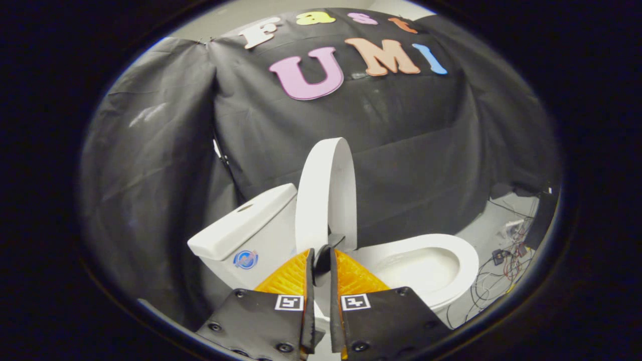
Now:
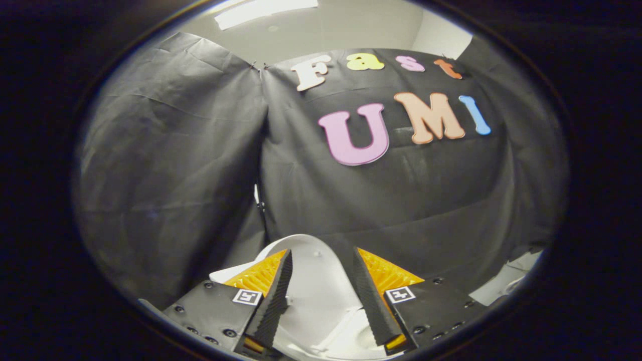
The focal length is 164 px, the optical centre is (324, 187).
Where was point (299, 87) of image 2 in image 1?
[246, 46]
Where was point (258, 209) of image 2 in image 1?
[221, 163]
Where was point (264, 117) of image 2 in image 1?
[213, 76]
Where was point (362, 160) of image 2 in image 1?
[318, 94]
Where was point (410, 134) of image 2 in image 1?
[364, 69]
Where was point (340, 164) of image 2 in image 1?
[296, 100]
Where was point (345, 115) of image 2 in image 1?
[296, 59]
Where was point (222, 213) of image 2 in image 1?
[188, 173]
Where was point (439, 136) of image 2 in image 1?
[394, 70]
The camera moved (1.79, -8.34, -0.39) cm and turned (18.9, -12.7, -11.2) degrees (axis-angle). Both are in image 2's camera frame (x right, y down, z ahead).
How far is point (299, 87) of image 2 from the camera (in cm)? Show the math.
In image 1: (246, 46)
Lens distortion: too large to triangulate
Depth ~ 75.0 cm
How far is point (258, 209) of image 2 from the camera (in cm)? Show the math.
In image 1: (221, 163)
Lens distortion: too large to triangulate
Depth ~ 65.4 cm
